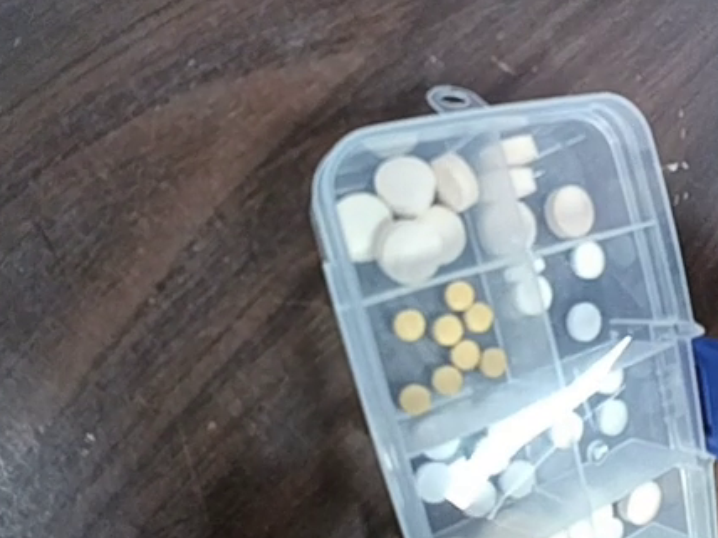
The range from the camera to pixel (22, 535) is 85 millimetres.
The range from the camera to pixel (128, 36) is 99 millimetres.
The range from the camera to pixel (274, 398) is 100 millimetres.
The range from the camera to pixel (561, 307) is 109 millimetres.
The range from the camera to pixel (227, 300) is 99 millimetres.
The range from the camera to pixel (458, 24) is 116 millimetres.
